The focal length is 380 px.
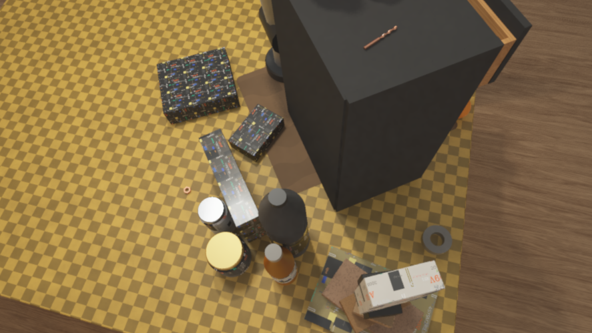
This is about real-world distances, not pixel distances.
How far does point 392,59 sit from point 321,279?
1.733 feet

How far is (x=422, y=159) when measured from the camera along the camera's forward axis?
0.831 metres

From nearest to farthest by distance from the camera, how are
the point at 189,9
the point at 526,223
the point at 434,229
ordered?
the point at 434,229 → the point at 189,9 → the point at 526,223

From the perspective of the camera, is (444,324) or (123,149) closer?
(444,324)

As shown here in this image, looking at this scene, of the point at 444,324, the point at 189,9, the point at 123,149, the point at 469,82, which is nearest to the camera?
the point at 469,82

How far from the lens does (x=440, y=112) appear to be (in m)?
0.638

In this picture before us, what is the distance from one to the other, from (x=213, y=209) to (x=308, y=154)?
295 mm

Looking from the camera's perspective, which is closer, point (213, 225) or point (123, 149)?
point (213, 225)

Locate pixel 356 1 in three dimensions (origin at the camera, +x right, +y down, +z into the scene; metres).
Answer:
(0.089, -0.244, 0.567)

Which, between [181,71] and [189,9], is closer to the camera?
[181,71]

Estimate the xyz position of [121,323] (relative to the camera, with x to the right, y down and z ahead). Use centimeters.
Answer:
(-39.3, 35.4, 86.1)

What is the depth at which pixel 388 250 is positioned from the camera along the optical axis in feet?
2.919

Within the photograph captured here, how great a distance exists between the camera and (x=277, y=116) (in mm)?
1006

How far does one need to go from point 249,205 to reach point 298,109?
0.247 m

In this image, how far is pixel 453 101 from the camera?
619mm

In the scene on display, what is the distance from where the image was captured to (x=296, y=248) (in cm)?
81.0

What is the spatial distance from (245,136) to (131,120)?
349 mm

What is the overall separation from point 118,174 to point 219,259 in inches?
16.09

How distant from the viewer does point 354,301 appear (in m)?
0.777

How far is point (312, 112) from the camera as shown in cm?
73.1

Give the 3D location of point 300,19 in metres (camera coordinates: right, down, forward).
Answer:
(0.006, -0.214, 0.561)

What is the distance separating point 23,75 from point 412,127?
117.0 cm

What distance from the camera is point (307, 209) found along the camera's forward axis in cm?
94.1
